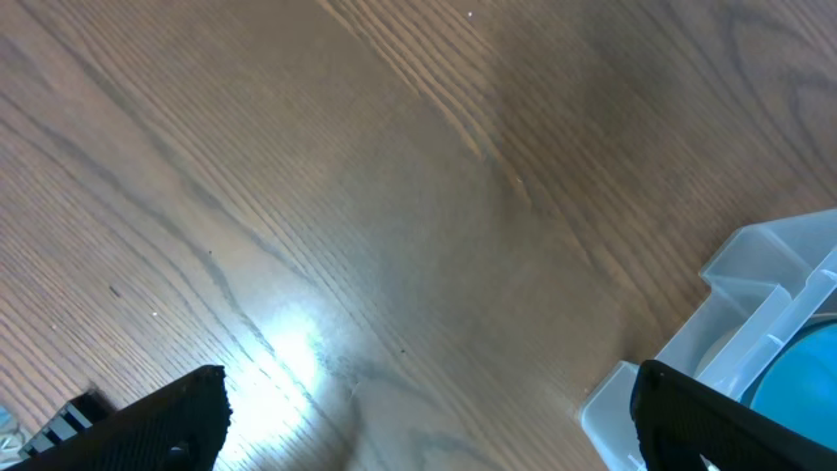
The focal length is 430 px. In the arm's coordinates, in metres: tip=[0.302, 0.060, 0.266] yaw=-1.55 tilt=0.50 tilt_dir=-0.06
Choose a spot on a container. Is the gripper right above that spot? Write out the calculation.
Container: at (768, 274)
Going straight down, the gripper lands at: (407, 287)
Offset right in the image: about 0.319 m
Offset up in the image: about 0.013 m
Image right, in the arm's axes = (cos(yaw), sin(yaw)) = (cos(-1.55), sin(-1.55)) = (0.021, -1.000)
Image up, in the arm's axes = (-sin(yaw), cos(yaw)) = (1.000, 0.021)
Move = offset right * image right + offset up * image up = 0.319 * (0.021, -1.000) + 0.013 * (1.000, 0.021) = (0.020, -0.319) m
Goal = tip + move = (0.302, 0.060) + (0.020, -0.319) = (0.322, -0.259) m
Length of the move = sqrt(0.020^2 + (-0.319)^2) = 0.320 m
Lined up (within 0.02 m)? 0.320 >= 0.02, so no
